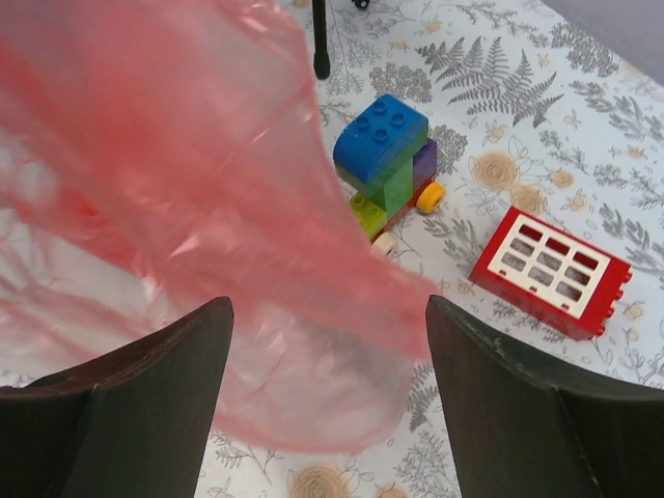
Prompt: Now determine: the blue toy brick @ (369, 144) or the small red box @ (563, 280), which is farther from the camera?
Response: The more distant is the small red box.

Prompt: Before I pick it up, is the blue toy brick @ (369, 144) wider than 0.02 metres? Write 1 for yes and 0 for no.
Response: 1

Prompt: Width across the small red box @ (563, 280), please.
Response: Just about 0.068 metres.

